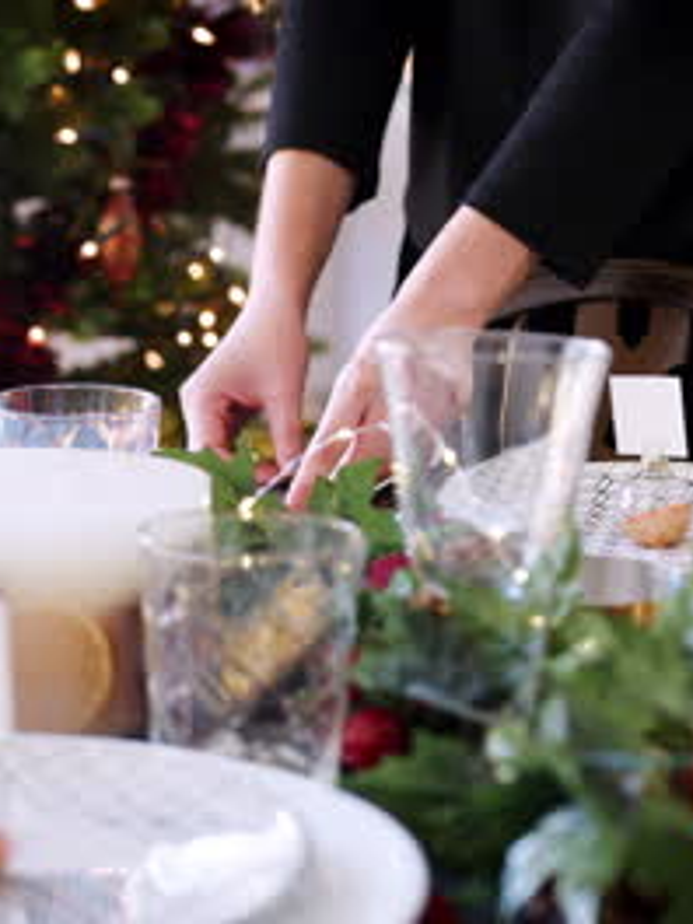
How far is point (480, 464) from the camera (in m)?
0.704
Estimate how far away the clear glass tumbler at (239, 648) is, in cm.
61.7
